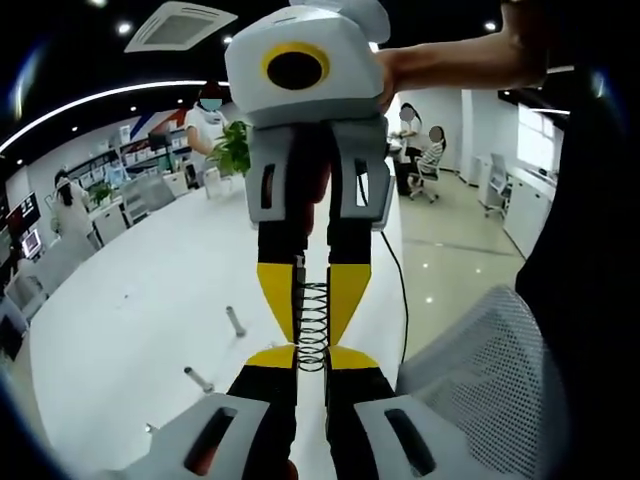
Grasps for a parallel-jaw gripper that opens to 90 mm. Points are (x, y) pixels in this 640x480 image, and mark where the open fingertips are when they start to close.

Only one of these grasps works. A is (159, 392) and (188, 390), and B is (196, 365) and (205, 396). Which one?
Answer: B

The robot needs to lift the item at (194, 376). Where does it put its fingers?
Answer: [[187, 383], [212, 378]]

